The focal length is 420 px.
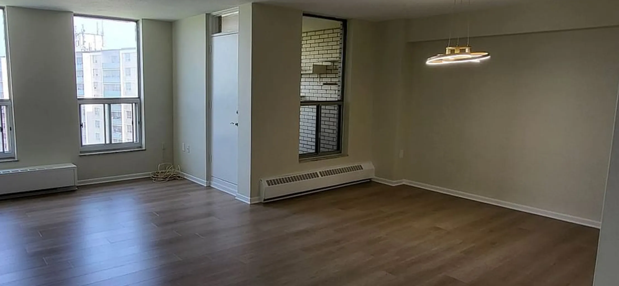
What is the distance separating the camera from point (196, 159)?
19.4 ft

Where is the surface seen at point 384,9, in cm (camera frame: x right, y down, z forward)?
(84, -158, 512)

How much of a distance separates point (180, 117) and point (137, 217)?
2.24 metres

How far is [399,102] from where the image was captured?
20.2ft

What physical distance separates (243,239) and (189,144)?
2.62 meters

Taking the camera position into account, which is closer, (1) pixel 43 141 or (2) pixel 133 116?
(1) pixel 43 141

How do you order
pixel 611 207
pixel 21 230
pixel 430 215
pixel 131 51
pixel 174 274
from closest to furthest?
pixel 611 207
pixel 174 274
pixel 21 230
pixel 430 215
pixel 131 51

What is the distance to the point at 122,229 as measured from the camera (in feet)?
12.5

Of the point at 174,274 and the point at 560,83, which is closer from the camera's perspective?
the point at 174,274

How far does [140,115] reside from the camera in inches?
233

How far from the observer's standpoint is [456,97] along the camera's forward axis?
576cm

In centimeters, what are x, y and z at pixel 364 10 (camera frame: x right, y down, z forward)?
(62, -160, 519)

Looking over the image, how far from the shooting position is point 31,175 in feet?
15.5

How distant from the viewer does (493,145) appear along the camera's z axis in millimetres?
5484

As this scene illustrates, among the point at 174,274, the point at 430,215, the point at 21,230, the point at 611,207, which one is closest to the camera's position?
the point at 611,207

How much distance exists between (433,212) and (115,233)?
340 cm

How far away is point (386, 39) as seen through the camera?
20.2 feet

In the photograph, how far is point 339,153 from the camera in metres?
6.07

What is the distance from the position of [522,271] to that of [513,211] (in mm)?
1855

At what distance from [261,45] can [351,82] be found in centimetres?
162

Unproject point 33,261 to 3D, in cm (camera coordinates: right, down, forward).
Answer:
(-216, 93, 302)

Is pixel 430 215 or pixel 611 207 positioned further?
pixel 430 215

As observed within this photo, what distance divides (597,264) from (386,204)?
290cm
